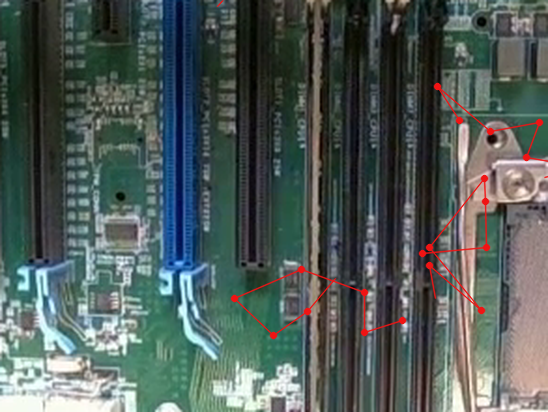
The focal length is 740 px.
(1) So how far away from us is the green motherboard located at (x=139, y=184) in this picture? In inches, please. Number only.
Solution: 8.5
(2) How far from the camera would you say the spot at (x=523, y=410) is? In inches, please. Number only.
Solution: 8.2
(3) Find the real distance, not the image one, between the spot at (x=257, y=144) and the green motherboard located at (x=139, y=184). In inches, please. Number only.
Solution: 1.4
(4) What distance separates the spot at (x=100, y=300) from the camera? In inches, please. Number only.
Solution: 8.5
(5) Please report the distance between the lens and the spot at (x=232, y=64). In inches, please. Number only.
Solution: 8.3
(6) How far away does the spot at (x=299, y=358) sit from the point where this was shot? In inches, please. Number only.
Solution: 8.4
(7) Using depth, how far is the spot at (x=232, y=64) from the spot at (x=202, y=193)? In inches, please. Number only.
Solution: 1.5
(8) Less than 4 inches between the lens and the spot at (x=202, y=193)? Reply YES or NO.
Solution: NO
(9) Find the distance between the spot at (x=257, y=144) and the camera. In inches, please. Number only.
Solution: 8.2
